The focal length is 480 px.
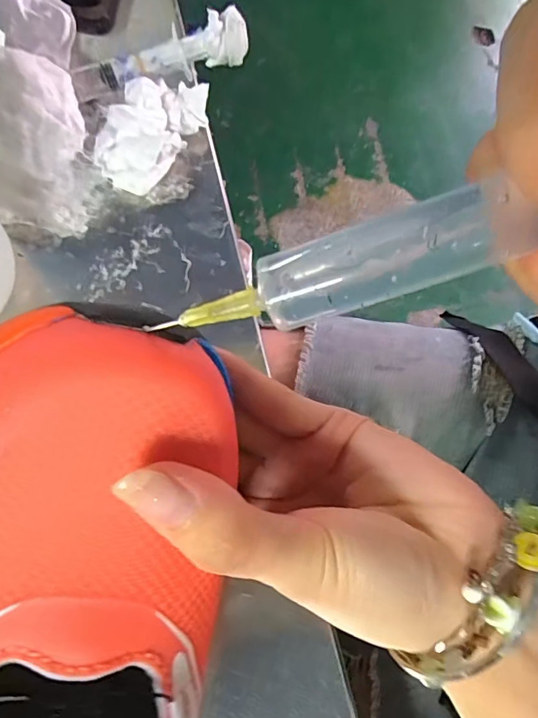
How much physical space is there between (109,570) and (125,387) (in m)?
0.044

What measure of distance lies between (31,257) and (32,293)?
0.024m

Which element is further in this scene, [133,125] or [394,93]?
[394,93]

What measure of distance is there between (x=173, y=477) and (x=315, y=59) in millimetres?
1466

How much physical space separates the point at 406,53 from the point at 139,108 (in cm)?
133.0

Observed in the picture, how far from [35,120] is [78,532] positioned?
248 mm

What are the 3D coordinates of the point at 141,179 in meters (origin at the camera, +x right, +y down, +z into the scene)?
(-0.076, -0.106, 0.304)

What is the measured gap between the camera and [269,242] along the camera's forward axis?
1146 mm

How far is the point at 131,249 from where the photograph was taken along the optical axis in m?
0.295

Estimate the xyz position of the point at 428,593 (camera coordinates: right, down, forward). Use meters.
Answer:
(0.047, 0.069, 0.133)

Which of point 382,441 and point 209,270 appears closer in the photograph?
point 382,441

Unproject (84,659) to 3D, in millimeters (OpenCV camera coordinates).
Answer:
(-42, 68, 105)

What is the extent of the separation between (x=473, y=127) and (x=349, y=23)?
427 mm

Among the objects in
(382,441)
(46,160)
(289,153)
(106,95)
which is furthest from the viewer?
(289,153)

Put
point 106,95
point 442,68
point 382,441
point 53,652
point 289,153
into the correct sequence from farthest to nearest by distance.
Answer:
1. point 442,68
2. point 289,153
3. point 106,95
4. point 382,441
5. point 53,652

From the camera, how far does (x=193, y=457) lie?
0.117 m

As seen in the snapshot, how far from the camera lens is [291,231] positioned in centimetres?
116.0

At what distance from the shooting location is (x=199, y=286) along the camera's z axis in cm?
29.1

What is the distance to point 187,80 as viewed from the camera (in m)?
0.326

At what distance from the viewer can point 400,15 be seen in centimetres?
137.1

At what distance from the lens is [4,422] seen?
108 millimetres

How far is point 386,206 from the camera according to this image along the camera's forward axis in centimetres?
123.9

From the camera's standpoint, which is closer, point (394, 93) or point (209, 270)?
point (209, 270)
